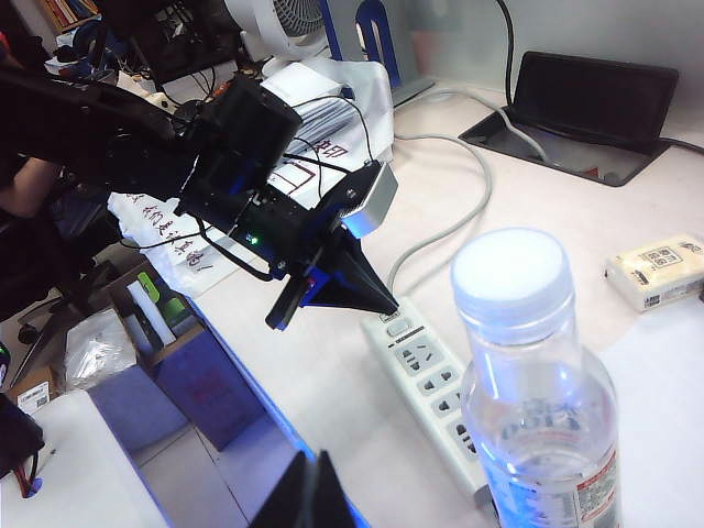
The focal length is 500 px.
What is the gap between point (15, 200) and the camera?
1.357m

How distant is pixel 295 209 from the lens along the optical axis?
1.349 ft

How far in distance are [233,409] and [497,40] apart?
3.727 feet

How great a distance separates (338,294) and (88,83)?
0.257 m

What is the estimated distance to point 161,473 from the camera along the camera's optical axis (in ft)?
4.700

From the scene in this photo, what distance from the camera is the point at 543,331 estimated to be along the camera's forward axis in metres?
0.165

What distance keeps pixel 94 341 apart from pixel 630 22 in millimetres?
1455

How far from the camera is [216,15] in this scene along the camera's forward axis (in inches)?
51.98

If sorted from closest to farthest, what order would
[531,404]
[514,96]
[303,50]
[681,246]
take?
[531,404] → [681,246] → [514,96] → [303,50]

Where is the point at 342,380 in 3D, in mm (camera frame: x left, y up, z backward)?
(15, -114, -485)

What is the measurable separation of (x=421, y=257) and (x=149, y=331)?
98.1cm

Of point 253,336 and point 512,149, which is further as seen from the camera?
point 512,149

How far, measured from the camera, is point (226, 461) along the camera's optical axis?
140.0 cm

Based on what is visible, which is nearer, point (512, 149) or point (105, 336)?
point (512, 149)

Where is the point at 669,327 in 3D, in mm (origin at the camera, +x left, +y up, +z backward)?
(-268, -56, -433)

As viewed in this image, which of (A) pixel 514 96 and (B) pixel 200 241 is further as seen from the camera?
(A) pixel 514 96

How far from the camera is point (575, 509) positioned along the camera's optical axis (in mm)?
212

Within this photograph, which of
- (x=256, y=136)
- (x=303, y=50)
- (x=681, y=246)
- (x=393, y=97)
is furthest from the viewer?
(x=303, y=50)

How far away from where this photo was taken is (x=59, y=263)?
1.610 m

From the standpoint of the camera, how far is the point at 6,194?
1.342 meters

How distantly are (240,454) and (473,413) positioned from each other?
4.391ft

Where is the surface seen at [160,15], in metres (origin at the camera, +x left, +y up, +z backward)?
(0.498, 0.619, -1.262)

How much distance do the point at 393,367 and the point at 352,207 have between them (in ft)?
0.526
